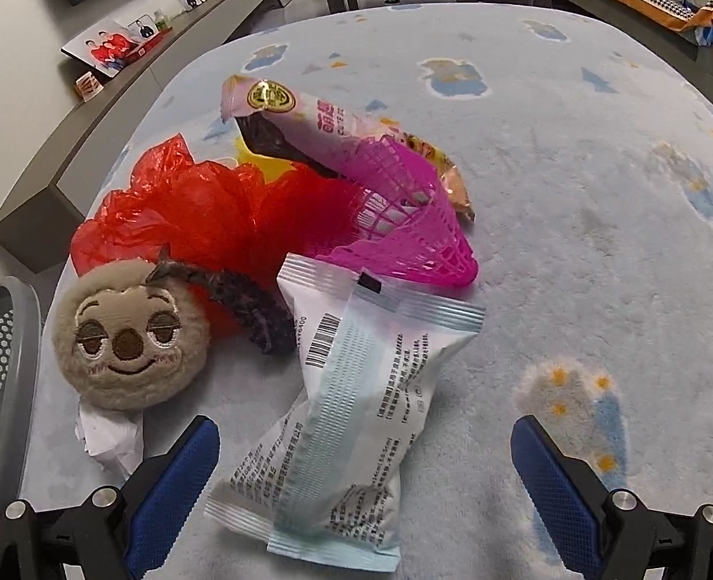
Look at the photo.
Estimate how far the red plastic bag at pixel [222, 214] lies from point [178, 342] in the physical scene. ~57mm
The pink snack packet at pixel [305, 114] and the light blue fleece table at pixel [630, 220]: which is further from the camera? The light blue fleece table
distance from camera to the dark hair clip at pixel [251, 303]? ~151mm
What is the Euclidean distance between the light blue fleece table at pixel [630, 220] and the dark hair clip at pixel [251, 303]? ~210mm
